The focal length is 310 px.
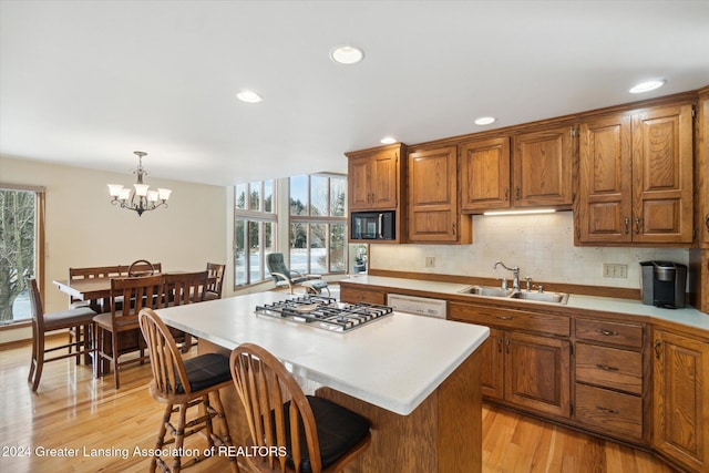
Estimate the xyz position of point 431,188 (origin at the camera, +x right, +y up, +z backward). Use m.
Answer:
(0.80, 0.50, -3.20)

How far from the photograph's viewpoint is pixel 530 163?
267 cm

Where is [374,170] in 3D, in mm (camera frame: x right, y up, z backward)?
(233, 755, -3490)

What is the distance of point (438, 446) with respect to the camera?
1.17 m

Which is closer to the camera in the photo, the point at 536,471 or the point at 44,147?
the point at 536,471

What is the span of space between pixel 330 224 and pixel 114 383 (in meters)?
6.43

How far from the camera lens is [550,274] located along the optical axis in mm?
2814

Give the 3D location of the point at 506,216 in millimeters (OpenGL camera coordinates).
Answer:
(1516, 198, -3059)

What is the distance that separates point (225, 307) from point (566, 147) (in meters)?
2.92

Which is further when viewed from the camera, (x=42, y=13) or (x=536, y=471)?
(x=536, y=471)

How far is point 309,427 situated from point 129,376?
10.5 feet

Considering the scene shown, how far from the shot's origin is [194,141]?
3338 mm

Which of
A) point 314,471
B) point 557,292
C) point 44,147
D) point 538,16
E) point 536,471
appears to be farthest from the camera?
point 44,147

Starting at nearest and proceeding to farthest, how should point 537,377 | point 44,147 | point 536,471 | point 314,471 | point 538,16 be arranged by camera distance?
point 314,471 → point 538,16 → point 536,471 → point 537,377 → point 44,147

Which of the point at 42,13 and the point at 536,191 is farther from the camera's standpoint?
the point at 536,191

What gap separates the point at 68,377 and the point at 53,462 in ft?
5.09

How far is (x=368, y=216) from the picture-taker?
349cm

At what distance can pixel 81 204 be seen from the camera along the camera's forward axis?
4.58 m

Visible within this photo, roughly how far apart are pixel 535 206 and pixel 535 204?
2 cm

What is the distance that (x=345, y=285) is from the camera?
3340mm

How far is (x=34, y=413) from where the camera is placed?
247cm

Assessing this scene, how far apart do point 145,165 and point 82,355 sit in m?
2.57

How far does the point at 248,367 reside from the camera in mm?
1088
